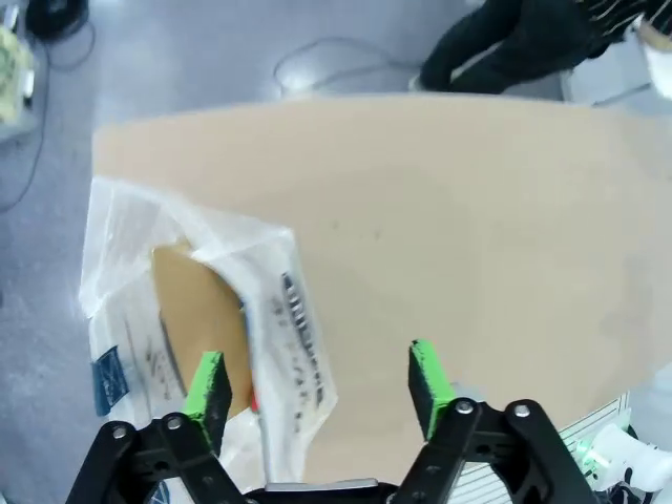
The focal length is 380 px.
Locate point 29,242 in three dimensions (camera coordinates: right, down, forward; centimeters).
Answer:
(-125.1, -6.3, 120.2)

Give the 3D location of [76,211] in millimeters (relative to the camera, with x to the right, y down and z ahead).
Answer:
(-1008, -178, 1234)

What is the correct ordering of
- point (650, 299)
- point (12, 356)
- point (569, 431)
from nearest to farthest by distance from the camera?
point (650, 299)
point (569, 431)
point (12, 356)

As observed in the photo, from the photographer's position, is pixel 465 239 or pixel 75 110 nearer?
pixel 465 239

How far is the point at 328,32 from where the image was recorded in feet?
4.444

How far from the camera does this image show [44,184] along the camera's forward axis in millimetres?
1207

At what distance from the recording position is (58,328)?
122.4cm

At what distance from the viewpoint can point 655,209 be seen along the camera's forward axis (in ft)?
2.002

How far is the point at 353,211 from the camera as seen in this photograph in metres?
0.495

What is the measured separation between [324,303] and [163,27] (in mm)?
1439

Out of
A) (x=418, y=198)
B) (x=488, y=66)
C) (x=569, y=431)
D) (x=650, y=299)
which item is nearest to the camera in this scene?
(x=418, y=198)

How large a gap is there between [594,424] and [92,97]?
2017 mm

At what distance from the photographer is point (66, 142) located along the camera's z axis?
1.216m

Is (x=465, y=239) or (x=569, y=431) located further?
(x=569, y=431)

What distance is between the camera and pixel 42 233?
1.212 meters

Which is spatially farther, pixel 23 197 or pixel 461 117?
pixel 23 197

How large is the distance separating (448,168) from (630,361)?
0.587 meters

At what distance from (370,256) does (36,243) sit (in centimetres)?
144.6

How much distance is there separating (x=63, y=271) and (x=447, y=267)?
1417mm

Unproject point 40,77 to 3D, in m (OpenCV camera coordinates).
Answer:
(-1.298, -0.793, 1.172)

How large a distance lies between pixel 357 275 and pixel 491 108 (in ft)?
1.089

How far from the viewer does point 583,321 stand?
57.4cm

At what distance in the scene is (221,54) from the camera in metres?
1.297
